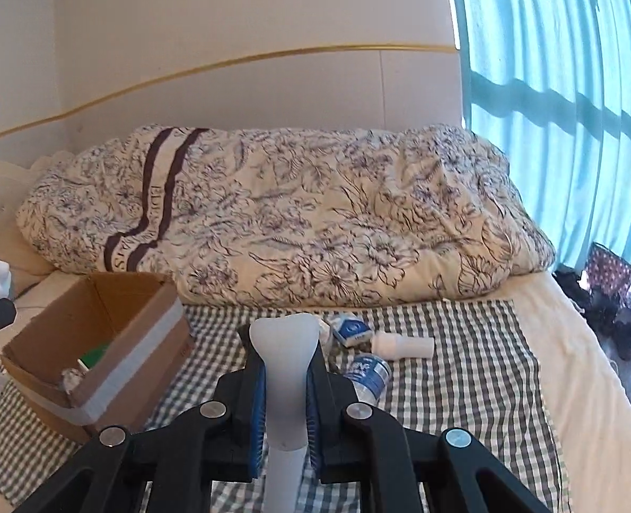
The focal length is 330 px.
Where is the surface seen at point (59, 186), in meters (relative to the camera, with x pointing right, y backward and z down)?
(-0.878, -0.861, -0.252)

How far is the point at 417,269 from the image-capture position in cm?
58.9

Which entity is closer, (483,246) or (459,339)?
(459,339)

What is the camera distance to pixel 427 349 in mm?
471

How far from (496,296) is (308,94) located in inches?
41.17

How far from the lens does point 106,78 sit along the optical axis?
1272mm

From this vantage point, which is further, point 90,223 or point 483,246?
point 90,223

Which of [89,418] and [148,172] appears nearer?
[89,418]

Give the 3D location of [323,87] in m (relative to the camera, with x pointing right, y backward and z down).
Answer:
(0.045, -1.201, -0.682)

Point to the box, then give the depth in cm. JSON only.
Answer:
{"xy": [110, 363], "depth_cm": 33.3}

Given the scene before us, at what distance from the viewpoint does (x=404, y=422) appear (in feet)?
1.26

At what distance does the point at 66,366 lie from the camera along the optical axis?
1.479ft

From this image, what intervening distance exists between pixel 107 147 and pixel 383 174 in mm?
979

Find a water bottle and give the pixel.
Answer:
[368,373]

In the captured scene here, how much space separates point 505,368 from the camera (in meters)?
0.42

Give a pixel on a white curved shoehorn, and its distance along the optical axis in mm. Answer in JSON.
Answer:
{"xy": [285, 373], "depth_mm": 102}

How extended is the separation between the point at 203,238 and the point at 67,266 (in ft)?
1.63

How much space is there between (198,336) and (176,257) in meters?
0.23

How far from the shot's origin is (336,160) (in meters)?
0.84

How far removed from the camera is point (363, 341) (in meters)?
0.53
